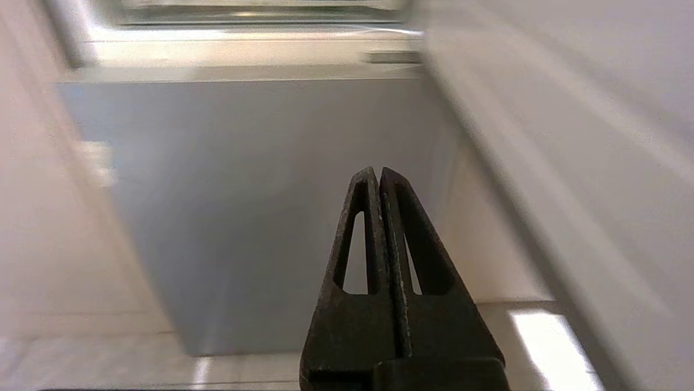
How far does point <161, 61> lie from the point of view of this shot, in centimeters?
I'd say 61.3 centimeters.

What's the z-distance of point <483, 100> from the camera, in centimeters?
About 33.0 centimeters.

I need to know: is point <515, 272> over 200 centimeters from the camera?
no

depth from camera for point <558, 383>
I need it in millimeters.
About 999 millimeters.

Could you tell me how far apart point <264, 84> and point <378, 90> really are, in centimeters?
Best guess: 17.4 centimeters.

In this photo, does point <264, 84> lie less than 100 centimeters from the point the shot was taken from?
yes

